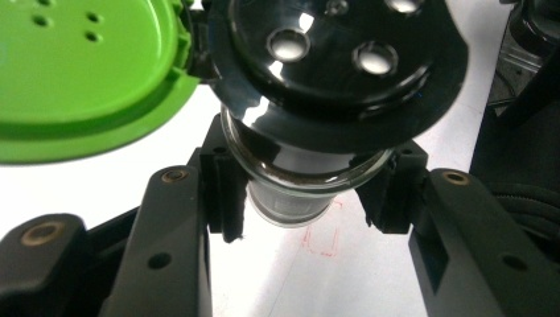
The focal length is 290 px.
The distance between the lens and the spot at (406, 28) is 0.057 metres.
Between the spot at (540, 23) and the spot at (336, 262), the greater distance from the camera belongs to the spot at (540, 23).
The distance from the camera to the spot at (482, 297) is 0.050 metres.
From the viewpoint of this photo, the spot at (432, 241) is 0.076 metres away.
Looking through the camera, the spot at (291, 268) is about 0.215 metres away.
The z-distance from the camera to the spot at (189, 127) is 0.250 metres.
